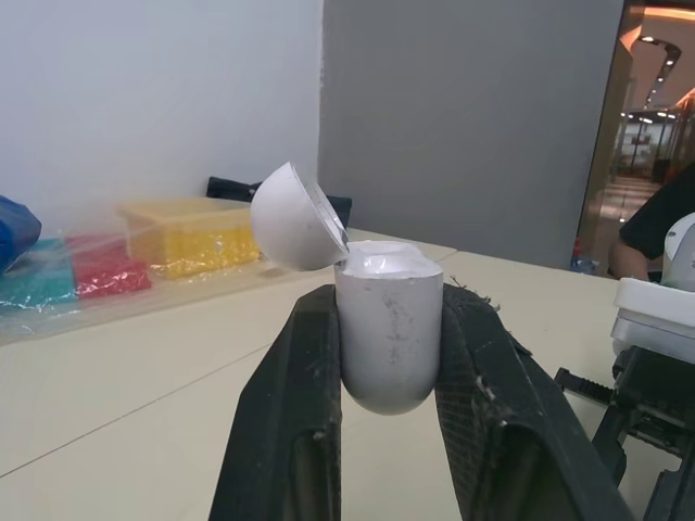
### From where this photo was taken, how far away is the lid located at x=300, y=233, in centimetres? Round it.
Around 8 centimetres

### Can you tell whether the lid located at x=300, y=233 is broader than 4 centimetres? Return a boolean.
False

